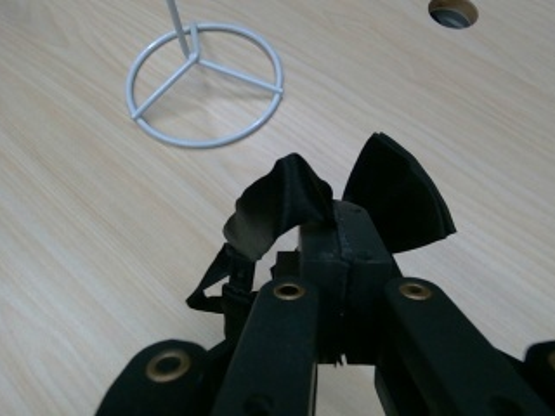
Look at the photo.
**Question:** I'd like to know the distance between the point at [132, 58] and the point at [429, 214]. [inches] No need to be exact. Just the number.
**Answer:** 13

**Question:** What's farther from the viewpoint: the point at [139, 214] or the point at [526, 42]?
**Answer:** point at [526, 42]

**Question:** Depth estimate for the point at [191, 271], please. [inches] No need to be exact. Just the number.
**Answer:** 10

**Question:** Given 5 inches, is the point at [222, 123] nearer the camera than that? Return a boolean.
**Answer:** False

**Question:** Estimate depth: the point at [78, 99]. [inches] No need to be exact. Just the number.
**Answer:** 13

**Question:** What's the camera's distance to the point at [429, 214] (inches)? No need to be exact. Just the number.
**Answer:** 5

**Question:** How far is the point at [132, 58] from me, looking through this camera (inches)? No need to be exact. Just the number.
**Answer:** 14

